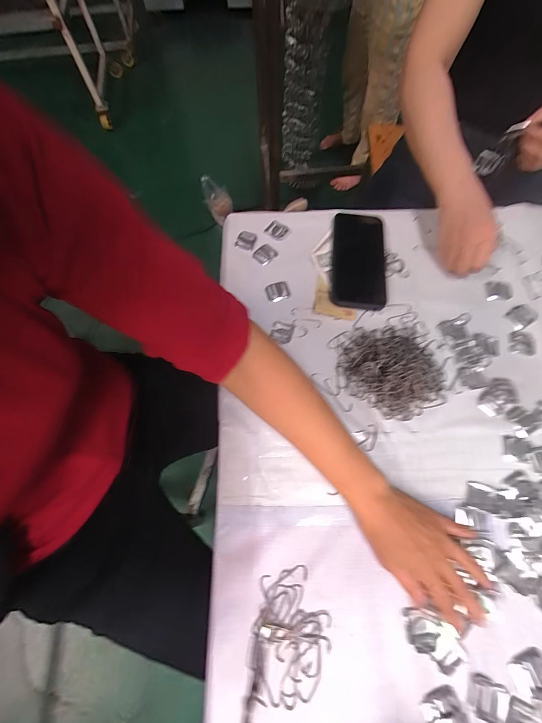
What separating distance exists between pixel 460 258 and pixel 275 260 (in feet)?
0.879

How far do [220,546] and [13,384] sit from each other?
26.2 centimetres

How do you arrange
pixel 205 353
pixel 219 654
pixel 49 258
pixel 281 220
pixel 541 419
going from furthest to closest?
pixel 281 220
pixel 541 419
pixel 219 654
pixel 205 353
pixel 49 258

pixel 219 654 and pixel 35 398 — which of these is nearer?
pixel 35 398

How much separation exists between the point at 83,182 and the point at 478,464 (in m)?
0.466

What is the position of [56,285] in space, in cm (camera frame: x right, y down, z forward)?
(-12.6, -4.5, 18.5)

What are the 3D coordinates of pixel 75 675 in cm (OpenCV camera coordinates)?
(-56.7, 91.3, 92.9)

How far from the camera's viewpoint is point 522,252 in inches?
19.13

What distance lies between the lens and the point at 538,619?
317 mm

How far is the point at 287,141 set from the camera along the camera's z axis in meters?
1.462

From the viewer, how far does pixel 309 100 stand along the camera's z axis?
4.284 ft

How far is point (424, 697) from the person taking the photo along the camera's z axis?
0.972ft

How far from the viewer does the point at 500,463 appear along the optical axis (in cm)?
37.3

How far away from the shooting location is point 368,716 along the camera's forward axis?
295 millimetres

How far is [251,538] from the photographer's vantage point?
346mm

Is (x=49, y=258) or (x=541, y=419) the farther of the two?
(x=541, y=419)

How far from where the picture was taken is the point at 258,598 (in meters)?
0.327

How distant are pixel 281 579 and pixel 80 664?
107.6 cm

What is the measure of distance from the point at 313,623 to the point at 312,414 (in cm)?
21.5

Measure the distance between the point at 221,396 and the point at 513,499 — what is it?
364mm

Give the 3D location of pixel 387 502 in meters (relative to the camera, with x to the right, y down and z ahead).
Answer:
(0.121, 0.145, 0.321)

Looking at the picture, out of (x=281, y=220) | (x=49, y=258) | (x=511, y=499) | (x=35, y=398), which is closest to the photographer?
(x=49, y=258)

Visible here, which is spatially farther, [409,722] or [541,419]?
[541,419]
